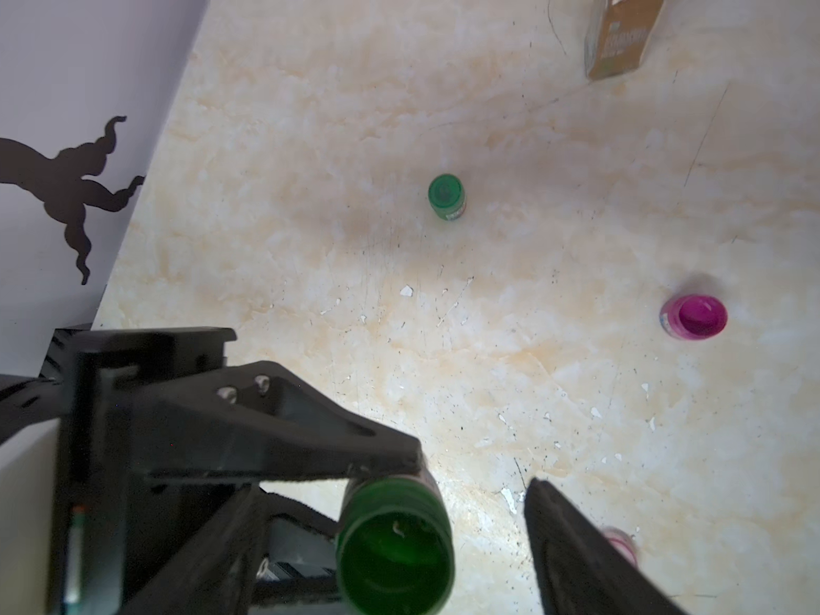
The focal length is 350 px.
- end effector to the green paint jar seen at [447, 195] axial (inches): 11
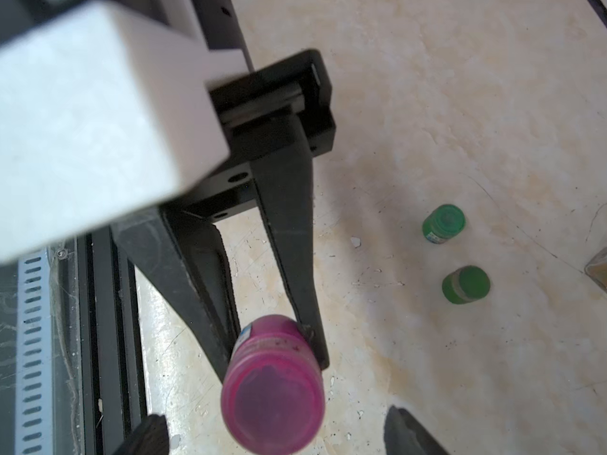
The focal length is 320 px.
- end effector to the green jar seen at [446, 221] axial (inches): 10
